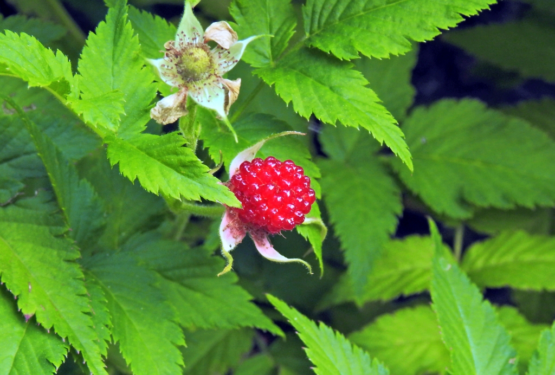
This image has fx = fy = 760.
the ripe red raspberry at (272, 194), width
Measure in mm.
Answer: 16 millimetres.
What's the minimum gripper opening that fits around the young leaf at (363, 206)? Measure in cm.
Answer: 1.9 centimetres.
